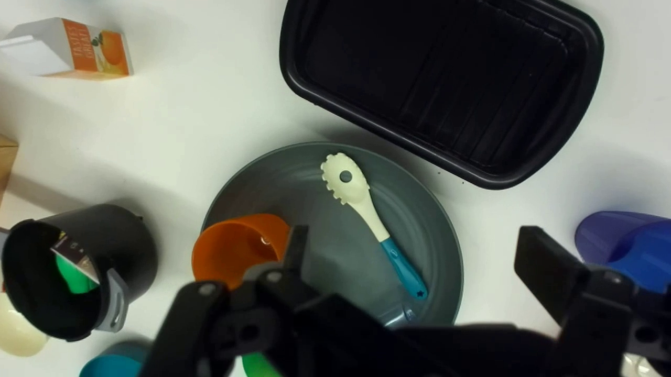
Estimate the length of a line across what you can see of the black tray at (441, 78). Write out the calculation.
Physical size: about 23.9 cm
Edge pixels: (298, 95), (593, 95)
Size in the image = 593 - 298 = 295 px
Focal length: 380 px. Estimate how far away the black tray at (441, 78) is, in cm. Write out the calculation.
Distance = focal length * physical size / size in the image = 380 * 23.9 / 295 = 30.8 cm
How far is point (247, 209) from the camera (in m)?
0.38
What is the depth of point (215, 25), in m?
0.36
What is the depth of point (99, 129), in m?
0.40
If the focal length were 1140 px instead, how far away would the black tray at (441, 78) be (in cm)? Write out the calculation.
Distance = focal length * physical size / size in the image = 1140 * 23.9 / 295 = 92.4 cm
